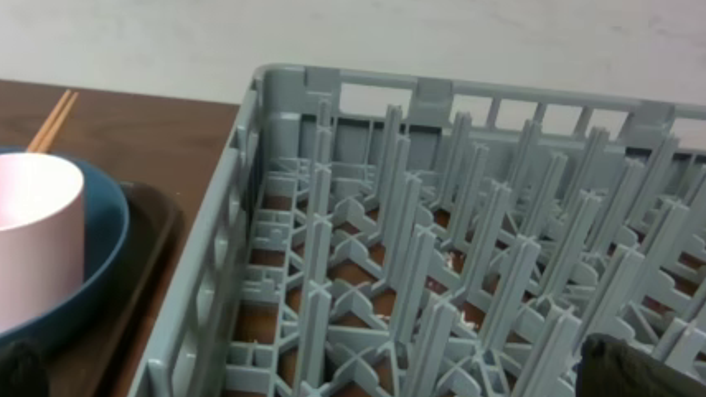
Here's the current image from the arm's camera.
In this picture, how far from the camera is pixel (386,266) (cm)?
That's 36.5 cm.
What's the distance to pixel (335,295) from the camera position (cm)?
About 33.1 cm from the camera.
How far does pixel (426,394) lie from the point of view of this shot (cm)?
Its depth is about 25.6 cm.
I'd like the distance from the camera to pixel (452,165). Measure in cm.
Depth: 44.2 cm.
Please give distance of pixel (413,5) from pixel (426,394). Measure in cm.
Around 40.2 cm, point to point.
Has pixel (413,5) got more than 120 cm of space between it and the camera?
No.
